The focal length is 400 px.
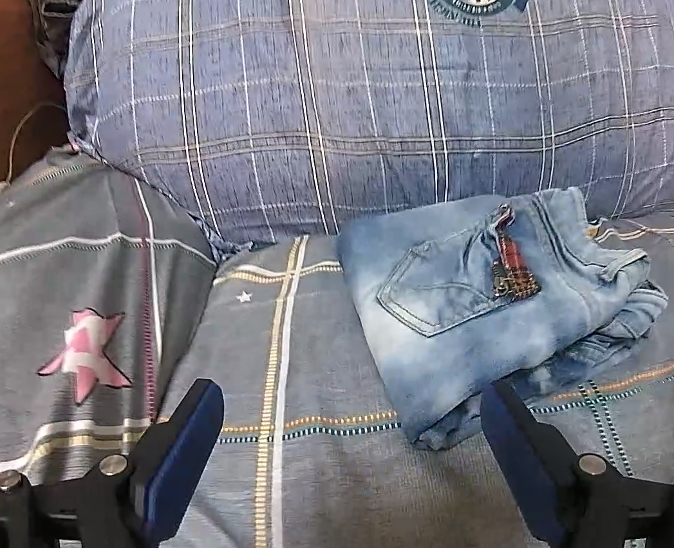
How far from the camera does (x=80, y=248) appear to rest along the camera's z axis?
0.946ft

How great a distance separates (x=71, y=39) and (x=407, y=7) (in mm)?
486

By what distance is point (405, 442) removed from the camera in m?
0.225

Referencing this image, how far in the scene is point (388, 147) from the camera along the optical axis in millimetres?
441

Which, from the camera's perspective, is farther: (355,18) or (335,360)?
(355,18)

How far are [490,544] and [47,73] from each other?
2.651 ft

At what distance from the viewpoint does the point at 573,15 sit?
398 mm

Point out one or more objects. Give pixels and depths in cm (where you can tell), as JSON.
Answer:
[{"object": "folded pants", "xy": [480, 301]}, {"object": "plaid quilt", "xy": [286, 481], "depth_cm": 21.2}]

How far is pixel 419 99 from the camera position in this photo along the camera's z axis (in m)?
0.429

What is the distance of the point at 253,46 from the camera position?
1.379 feet

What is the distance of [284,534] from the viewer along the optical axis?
18.1cm

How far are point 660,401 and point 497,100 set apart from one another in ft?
1.276

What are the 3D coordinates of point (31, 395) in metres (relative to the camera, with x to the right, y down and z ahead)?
(-0.196, 0.076, 0.189)

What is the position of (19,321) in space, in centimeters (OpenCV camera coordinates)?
(-22.9, 3.3, 21.6)

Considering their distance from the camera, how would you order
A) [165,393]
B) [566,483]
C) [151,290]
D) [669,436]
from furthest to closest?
[151,290] → [165,393] → [669,436] → [566,483]

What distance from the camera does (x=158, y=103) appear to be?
1.418ft

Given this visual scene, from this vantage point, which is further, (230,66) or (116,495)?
(230,66)

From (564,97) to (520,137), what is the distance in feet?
0.315
